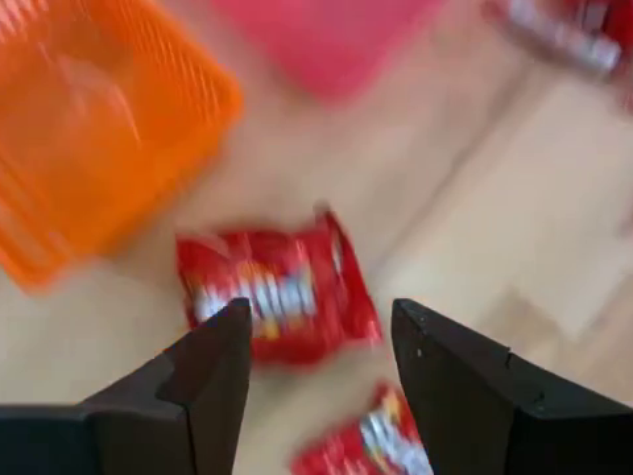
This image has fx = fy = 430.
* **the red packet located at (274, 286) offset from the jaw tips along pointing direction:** 8 centimetres
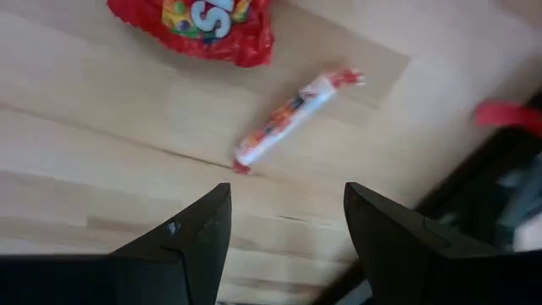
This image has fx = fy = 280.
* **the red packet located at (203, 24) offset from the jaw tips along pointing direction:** 2 centimetres
